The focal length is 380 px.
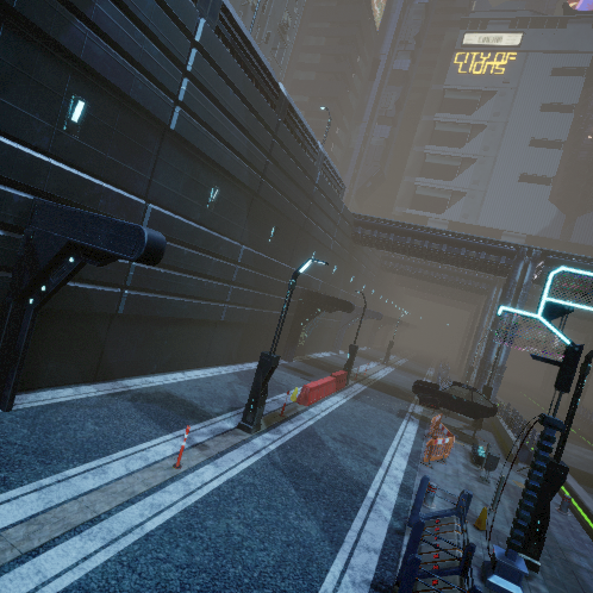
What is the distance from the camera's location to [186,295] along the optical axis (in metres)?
14.7

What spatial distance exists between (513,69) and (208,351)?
75659mm

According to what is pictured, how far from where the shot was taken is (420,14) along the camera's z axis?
67804 mm

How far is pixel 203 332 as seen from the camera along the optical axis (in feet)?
54.6

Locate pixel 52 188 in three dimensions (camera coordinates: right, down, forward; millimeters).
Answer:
(-5839, -2578, 8964)

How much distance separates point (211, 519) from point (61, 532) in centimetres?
250

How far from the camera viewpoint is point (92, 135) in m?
9.72

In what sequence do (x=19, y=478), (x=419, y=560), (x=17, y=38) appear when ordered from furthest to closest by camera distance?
(x=17, y=38) > (x=19, y=478) > (x=419, y=560)

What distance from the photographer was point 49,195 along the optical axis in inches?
354

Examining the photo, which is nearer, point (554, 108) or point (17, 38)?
point (17, 38)

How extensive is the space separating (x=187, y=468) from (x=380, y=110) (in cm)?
7263

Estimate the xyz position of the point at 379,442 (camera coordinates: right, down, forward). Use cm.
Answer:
(310, 551, 1445)

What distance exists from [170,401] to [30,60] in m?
9.60

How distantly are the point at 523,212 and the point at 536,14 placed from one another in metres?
36.5

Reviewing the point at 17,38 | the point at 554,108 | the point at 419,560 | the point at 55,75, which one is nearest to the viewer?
the point at 419,560

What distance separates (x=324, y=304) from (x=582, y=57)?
69902 mm

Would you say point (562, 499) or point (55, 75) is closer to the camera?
point (55, 75)

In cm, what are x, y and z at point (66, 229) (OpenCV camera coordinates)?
(-500, -146, 811)

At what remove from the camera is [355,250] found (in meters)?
34.7

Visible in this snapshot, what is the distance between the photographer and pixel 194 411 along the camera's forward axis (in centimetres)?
1203

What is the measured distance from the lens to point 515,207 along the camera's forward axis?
64.0 metres

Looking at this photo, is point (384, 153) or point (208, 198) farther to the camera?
point (384, 153)

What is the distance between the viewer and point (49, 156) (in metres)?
9.10
